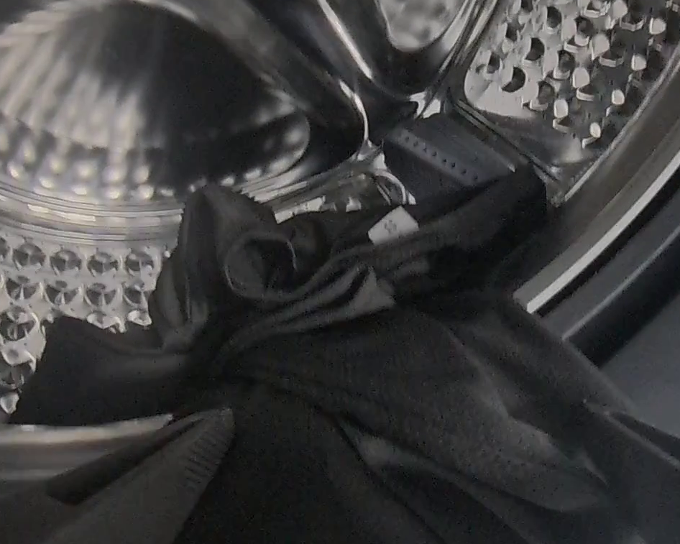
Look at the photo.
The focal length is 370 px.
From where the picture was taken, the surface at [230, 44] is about 0.203 m away.
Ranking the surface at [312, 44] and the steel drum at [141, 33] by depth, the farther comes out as the surface at [312, 44].
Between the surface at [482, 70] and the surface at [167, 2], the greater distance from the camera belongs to the surface at [482, 70].
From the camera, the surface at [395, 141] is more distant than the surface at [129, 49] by 0.086 m.
